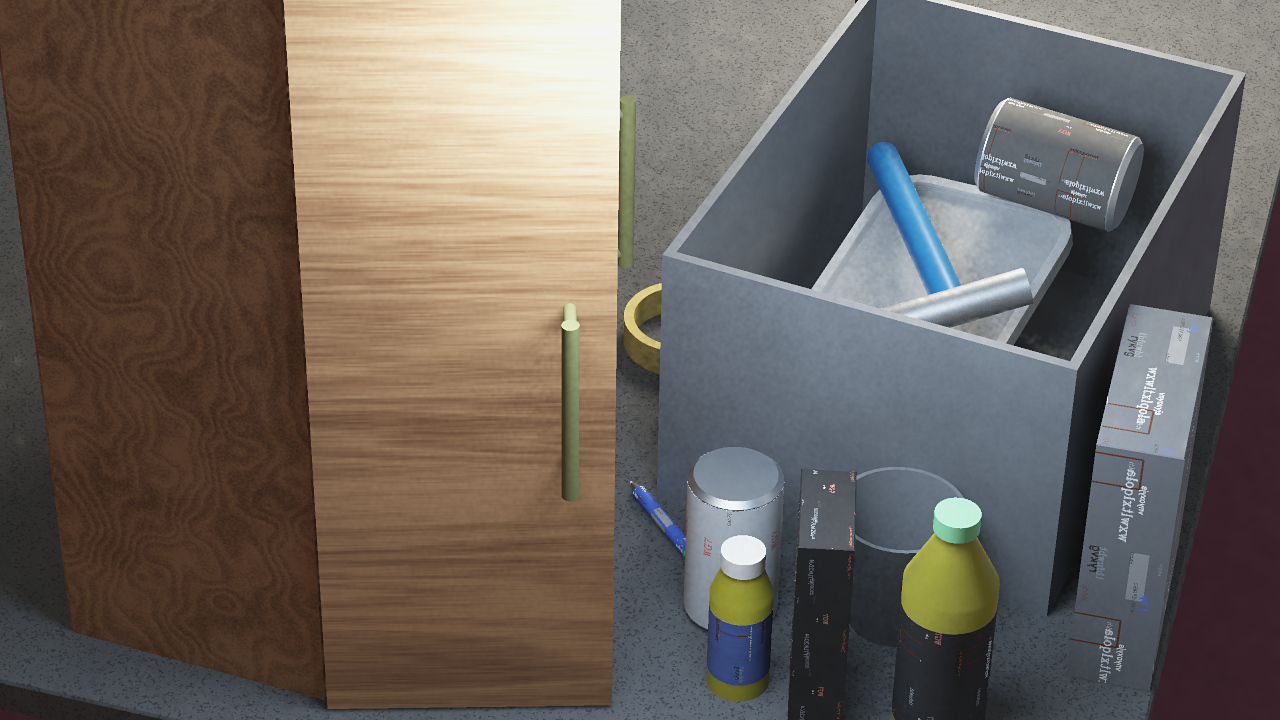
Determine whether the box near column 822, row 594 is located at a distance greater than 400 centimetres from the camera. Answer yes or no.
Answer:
No.
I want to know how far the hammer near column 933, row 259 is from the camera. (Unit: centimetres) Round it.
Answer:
About 234 centimetres.
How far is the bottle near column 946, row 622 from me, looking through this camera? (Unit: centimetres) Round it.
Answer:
About 209 centimetres.
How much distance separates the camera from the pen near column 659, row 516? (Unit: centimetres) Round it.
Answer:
About 234 centimetres.
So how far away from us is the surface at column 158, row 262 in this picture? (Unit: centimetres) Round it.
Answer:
About 201 centimetres.
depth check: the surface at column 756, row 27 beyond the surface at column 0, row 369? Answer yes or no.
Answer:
Yes.
